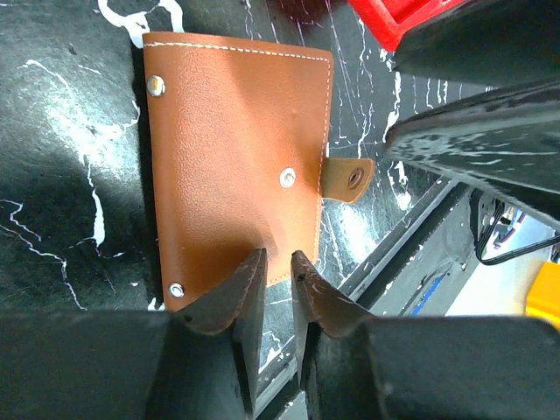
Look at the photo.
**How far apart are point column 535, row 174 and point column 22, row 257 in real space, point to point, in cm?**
Best guess: 14.9 centimeters.

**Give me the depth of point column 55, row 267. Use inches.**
Depth: 4.4 inches.

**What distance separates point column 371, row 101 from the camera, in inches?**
Somewhere near 7.9 inches.

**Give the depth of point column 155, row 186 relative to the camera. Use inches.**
4.7 inches or so.

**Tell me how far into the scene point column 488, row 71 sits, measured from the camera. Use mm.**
Depth: 107 millimeters.

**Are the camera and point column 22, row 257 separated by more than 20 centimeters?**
no

